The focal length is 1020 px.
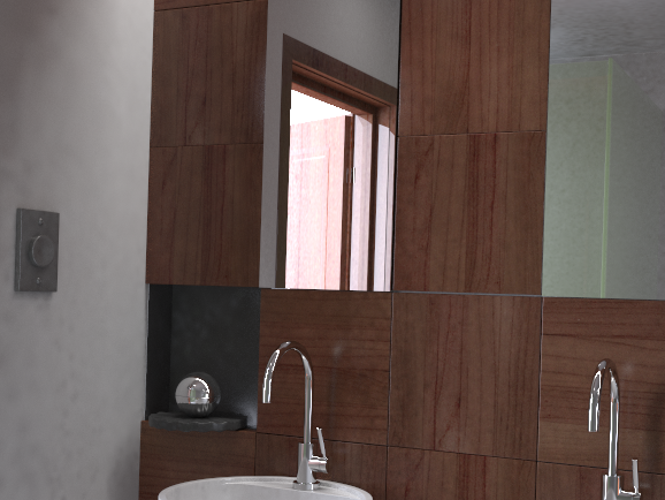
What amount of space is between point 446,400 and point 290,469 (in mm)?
396

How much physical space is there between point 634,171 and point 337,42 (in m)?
0.69

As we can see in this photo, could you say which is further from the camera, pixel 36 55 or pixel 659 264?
pixel 36 55

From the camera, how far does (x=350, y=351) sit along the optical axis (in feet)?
7.00

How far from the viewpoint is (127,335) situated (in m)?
2.33

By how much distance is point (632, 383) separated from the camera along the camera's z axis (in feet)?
6.13

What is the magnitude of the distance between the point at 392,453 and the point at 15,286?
2.71ft

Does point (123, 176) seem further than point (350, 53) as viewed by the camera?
Yes

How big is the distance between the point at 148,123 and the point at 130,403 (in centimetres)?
65

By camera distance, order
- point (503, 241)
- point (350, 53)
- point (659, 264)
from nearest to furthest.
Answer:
1. point (659, 264)
2. point (503, 241)
3. point (350, 53)

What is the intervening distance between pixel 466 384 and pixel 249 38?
90 centimetres

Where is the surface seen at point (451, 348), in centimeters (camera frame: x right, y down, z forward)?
(24, 20, 203)

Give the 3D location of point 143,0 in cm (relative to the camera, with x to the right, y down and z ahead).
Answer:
(-43, -57, 238)

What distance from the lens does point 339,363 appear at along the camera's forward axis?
2.14m

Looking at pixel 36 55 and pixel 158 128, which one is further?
pixel 158 128

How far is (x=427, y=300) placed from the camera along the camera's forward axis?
2.06m

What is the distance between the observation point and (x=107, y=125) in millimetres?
2269

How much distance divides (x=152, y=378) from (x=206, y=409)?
0.22 meters

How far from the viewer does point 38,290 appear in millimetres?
2064

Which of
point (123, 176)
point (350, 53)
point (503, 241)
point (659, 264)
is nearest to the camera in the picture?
point (659, 264)

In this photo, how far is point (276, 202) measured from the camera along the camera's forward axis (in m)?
2.23

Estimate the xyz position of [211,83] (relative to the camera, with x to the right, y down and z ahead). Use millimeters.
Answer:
(-273, -374, 2329)

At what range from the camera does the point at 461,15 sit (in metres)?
2.06
